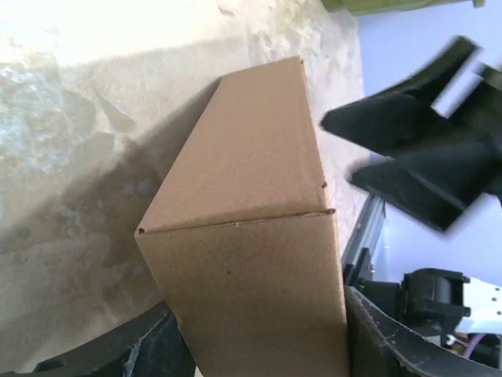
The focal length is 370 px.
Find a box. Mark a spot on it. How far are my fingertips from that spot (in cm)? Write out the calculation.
Where the fingertips would meet: pixel (271, 290), depth ~ 14.8 cm
Box: pixel (236, 233), depth ~ 9.2 cm
Ahead = object depth - fingertip depth = 9.2 - 14.8 = -5.6 cm
Right of the fingertips ~ -0.6 cm
Down from the fingertips ~ -2.3 cm
Distance = sqrt(ahead**2 + right**2 + down**2) = sqrt((-5.6)**2 + (-0.6)**2 + (-2.3)**2) = 6.1 cm
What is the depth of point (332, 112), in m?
0.276
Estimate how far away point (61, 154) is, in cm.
14.2
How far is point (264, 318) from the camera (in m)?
0.108
